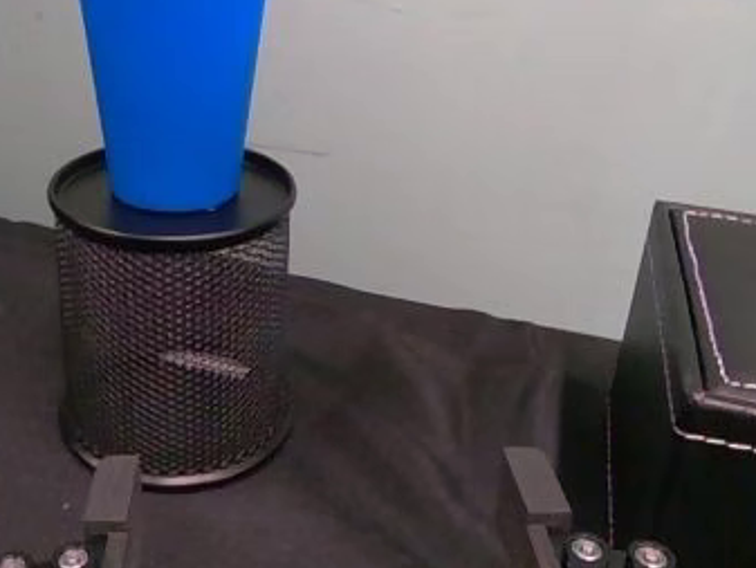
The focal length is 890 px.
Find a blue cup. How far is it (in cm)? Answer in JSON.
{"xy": [171, 5], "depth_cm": 25.2}
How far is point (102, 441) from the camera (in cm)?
30.6
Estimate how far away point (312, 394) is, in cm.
35.5
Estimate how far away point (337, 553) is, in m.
0.28
